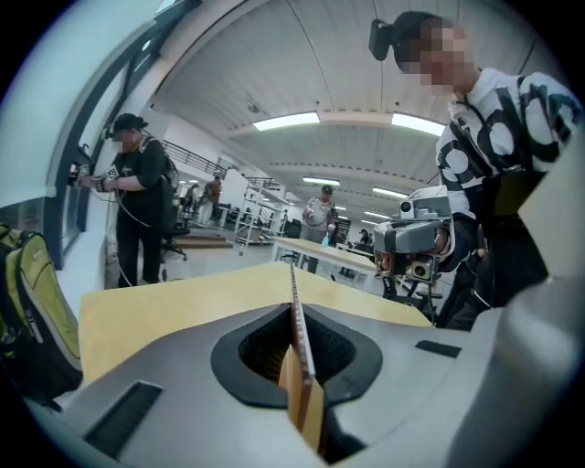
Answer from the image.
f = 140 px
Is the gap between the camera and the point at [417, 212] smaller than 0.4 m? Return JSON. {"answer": true}
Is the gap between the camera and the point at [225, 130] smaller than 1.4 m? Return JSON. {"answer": false}
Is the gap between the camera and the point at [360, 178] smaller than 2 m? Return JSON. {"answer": false}
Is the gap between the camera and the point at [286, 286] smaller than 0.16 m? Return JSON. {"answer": false}
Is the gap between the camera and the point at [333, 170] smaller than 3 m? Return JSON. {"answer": false}
